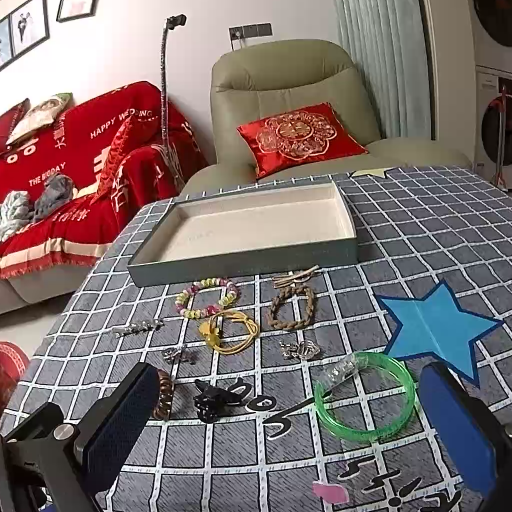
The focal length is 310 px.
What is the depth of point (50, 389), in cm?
24.7
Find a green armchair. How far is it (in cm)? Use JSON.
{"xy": [275, 77], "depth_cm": 122.3}
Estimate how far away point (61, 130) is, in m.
1.272
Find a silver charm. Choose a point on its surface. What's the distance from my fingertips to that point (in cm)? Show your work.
Where the fingertips would meet: at (290, 362), depth ≈ 12.9 cm
Silver charm: at (305, 350), depth ≈ 25.8 cm
Forward = object depth − fingertip depth = 25.8 − 12.9 = 12.9 cm
Right of the fingertips ≈ 1.4 cm
Down from the fingertips ≈ 2.6 cm
Distance = √(forward² + right² + down²) = √(12.9² + 1.4² + 2.6²) = 13.2 cm
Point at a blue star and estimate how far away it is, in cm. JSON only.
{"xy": [433, 325], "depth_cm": 25.9}
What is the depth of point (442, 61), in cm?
97.5
